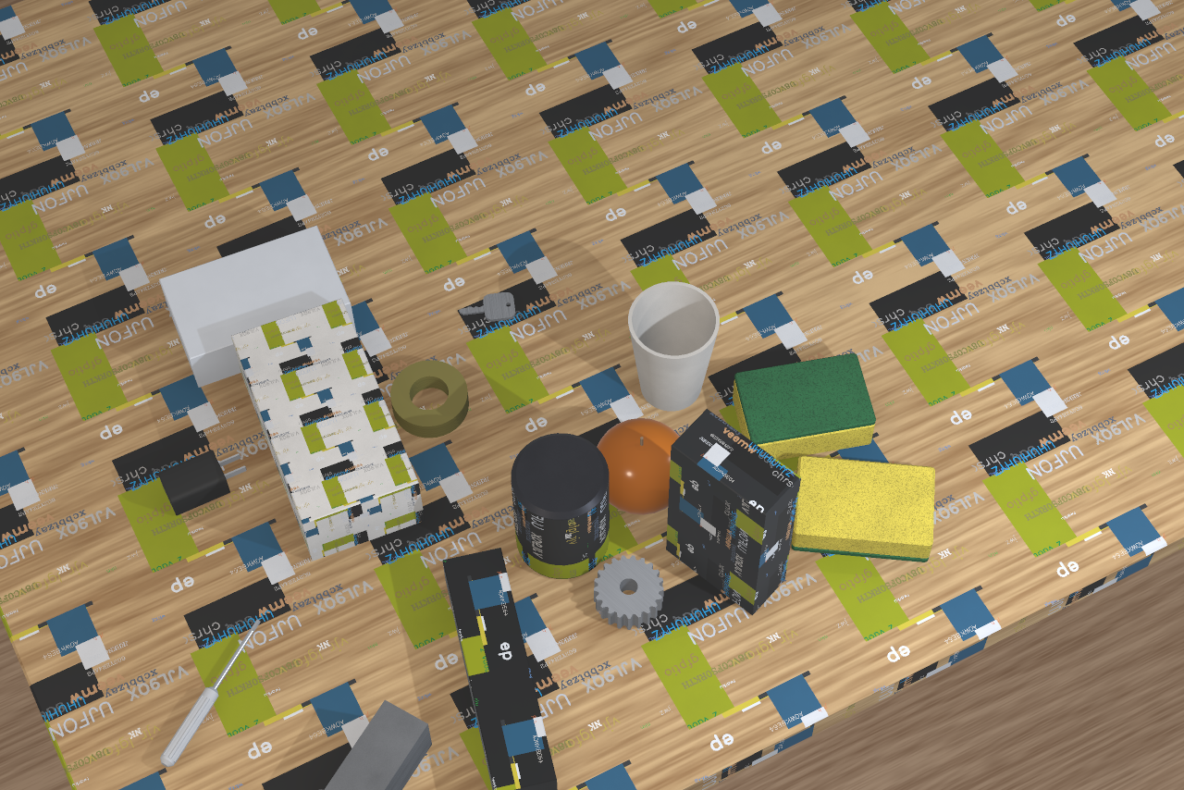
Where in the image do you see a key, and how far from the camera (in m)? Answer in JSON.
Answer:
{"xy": [494, 307], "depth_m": 1.818}

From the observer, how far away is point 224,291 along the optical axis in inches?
69.98

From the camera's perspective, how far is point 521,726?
1.590 metres

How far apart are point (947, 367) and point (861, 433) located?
0.365 feet

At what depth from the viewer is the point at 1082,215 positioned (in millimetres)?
1866

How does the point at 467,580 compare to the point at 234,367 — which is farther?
the point at 234,367

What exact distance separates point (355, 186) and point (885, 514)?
556mm

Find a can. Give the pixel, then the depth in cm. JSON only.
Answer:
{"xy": [561, 505], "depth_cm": 160.2}

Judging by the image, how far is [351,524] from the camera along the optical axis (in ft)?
5.498

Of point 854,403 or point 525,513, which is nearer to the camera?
point 525,513

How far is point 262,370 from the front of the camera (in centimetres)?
171.6

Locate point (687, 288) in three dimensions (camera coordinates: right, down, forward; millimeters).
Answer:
(76, -85, 1713)

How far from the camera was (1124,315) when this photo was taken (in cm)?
181.3

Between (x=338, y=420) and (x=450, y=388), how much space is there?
0.363ft

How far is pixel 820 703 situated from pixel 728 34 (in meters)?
0.658

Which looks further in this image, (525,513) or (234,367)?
(234,367)

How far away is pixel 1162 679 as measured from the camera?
2.566 metres

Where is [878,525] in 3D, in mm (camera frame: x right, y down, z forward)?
(223, 102, 1678)

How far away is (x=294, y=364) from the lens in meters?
1.719
